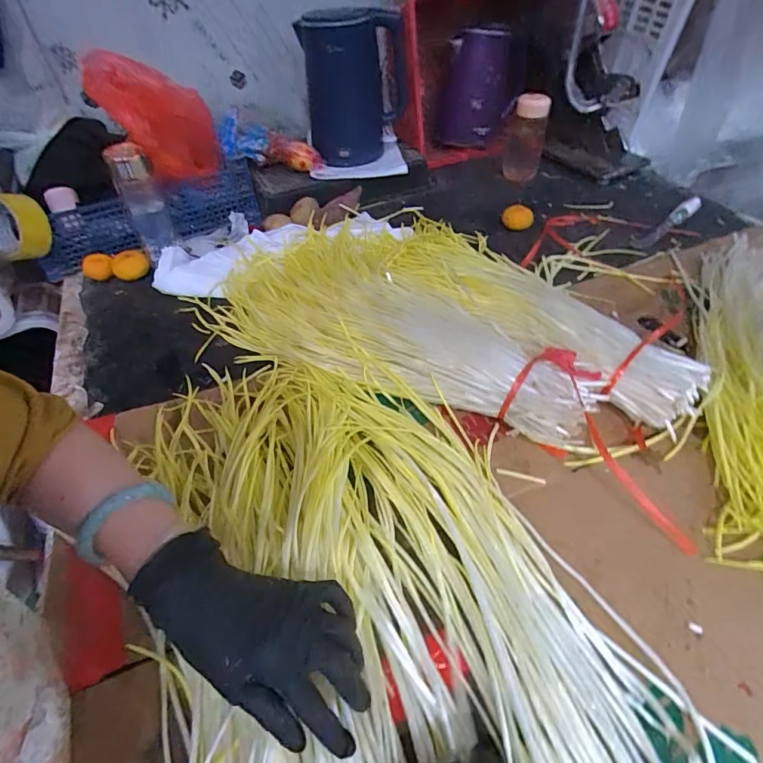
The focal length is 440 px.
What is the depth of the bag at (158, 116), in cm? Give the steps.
Endpoints: (103, 49), (211, 176)
True span ≈ 26.6 cm
Span in the image = √((211 − 103)² + (176 − 49)²) = 167 px
Distance from the camera = focal length × true span / span in the image = 440 × 26.6 / 167 = 70.1 cm
